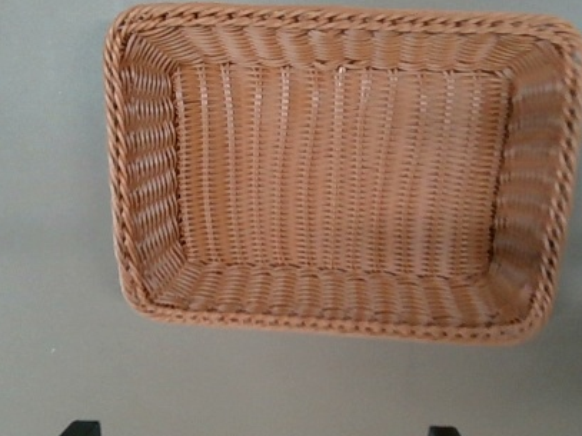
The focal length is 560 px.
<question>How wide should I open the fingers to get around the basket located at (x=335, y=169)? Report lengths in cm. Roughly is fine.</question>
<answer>24 centimetres or so.</answer>
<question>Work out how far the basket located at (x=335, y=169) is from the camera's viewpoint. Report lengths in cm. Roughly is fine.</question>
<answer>Roughly 47 centimetres.</answer>
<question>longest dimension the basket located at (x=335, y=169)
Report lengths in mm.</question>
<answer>Somewhere around 343 millimetres.</answer>
